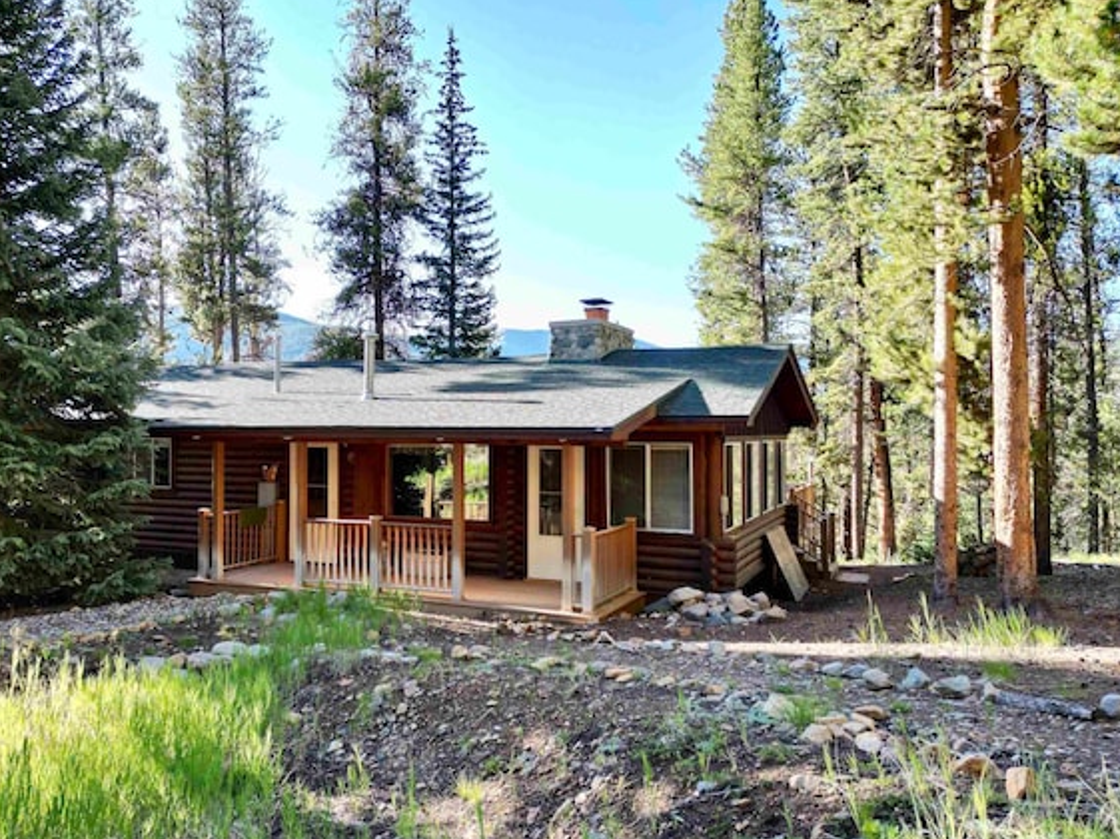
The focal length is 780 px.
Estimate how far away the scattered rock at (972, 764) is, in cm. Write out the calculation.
Opposite edges: (952, 767), (997, 767)
Physical size ≈ 19.8 cm
Apparent size = 997 - 952 = 45 px
Depth = focal length * physical size / apparent size = 780 * 19.8 / 45 = 343.2 cm
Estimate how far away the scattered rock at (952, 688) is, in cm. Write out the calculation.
Opposite edges: (931, 687), (973, 687)
Physical size ≈ 28.3 cm
Apparent size = 973 - 931 = 42 px
Depth = focal length * physical size / apparent size = 780 * 28.3 / 42 = 525.6 cm
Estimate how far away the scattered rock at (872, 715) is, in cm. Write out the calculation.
Opposite edges: (854, 707), (887, 721)
Physical size ≈ 20.5 cm
Apparent size = sqrt((887 - 854)^2 + (721 - 707)^2) = 36 px
Depth = focal length * physical size / apparent size = 780 * 20.5 / 36 = 444.2 cm
